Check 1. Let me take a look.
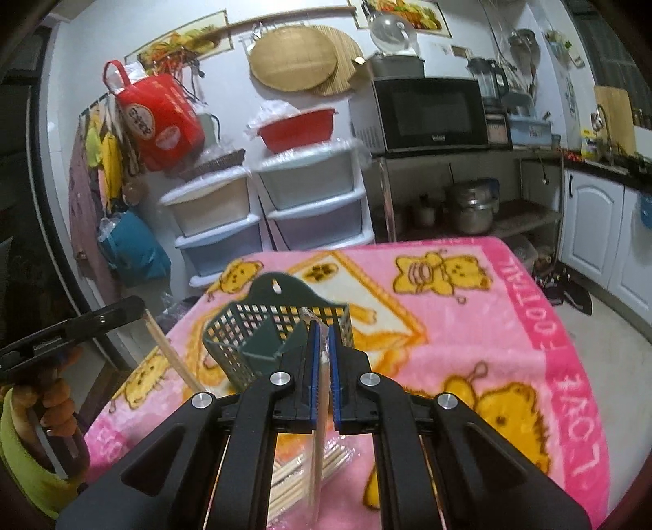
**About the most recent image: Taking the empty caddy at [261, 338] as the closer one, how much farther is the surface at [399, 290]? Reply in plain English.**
Estimated 179mm.

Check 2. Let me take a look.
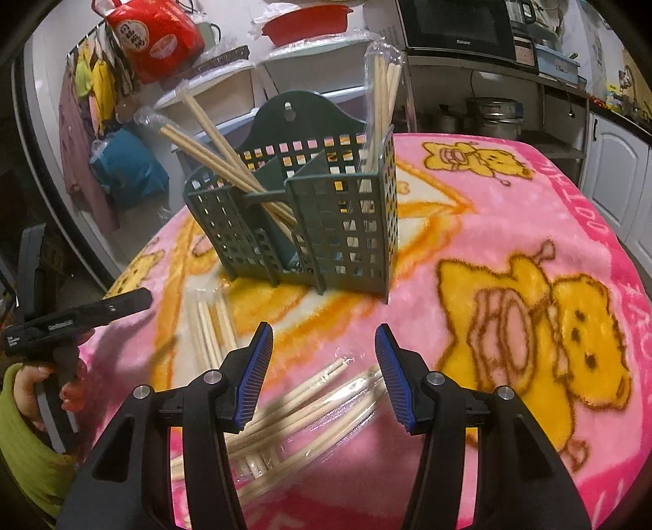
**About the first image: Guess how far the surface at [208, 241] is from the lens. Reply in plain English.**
Around 785mm.

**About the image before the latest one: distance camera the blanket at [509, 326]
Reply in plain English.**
Approximately 307mm.

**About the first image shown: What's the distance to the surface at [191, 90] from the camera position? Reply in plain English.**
Roughly 804mm.

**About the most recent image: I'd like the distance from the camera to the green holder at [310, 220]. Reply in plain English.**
Estimated at 173mm.

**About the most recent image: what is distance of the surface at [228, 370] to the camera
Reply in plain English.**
83mm, roughly.

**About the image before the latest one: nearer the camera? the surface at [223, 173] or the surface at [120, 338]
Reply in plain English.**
Pretty sure it's the surface at [223, 173].

